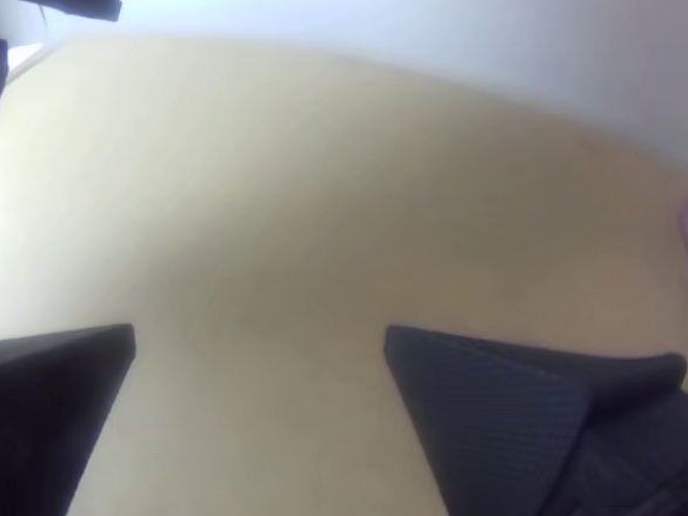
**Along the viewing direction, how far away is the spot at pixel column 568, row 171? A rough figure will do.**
About 35 cm from the camera.

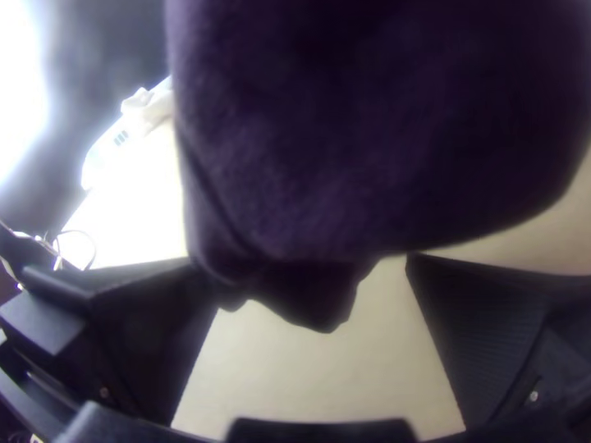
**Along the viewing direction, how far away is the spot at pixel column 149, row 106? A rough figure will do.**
About 53 cm from the camera.

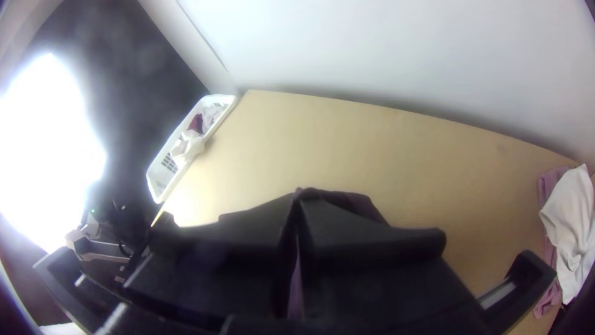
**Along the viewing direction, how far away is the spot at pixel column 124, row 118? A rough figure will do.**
About 117 cm from the camera.

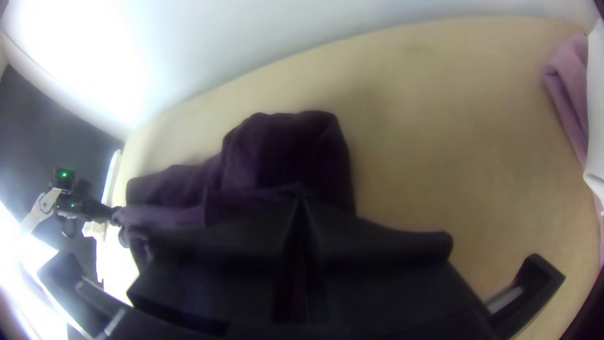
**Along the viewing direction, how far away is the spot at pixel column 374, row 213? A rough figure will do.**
About 14 cm from the camera.

